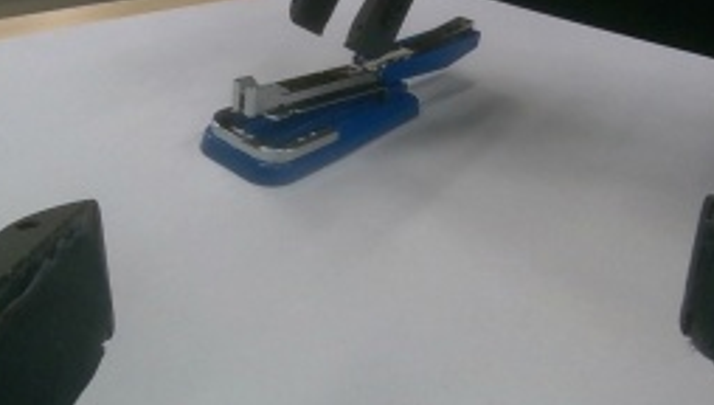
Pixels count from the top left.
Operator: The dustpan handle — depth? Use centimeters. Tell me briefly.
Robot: The camera can't see the dustpan handle from here.
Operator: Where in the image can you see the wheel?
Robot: This photo doesn't show any wheel.
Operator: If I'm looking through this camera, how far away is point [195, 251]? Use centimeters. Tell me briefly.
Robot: Roughly 24.0 cm.
